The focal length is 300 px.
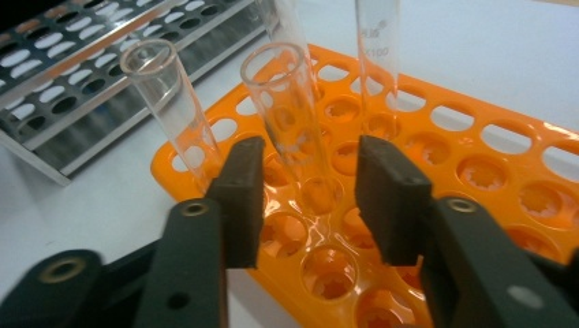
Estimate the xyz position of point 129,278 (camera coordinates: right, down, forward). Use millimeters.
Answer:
(-36, 26, 67)

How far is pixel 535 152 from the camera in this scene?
11.5 centimetres

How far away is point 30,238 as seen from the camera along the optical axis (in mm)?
197

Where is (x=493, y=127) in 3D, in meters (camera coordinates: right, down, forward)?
(0.129, -0.023, 0.184)

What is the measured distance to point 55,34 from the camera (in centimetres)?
21.0

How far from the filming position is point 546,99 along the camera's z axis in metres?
0.189

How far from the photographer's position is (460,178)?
0.383 ft

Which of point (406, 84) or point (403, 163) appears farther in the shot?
point (406, 84)

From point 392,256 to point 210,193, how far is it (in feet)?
0.168

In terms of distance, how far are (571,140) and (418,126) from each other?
55mm

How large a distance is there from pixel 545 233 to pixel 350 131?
80mm

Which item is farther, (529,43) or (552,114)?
(529,43)

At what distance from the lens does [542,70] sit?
20.5 cm

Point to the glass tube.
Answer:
[290,108]

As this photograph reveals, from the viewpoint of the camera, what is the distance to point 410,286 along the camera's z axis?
95 mm

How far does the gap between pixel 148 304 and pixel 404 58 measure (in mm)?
250

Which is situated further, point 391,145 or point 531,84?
point 531,84

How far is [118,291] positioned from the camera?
0.064 m
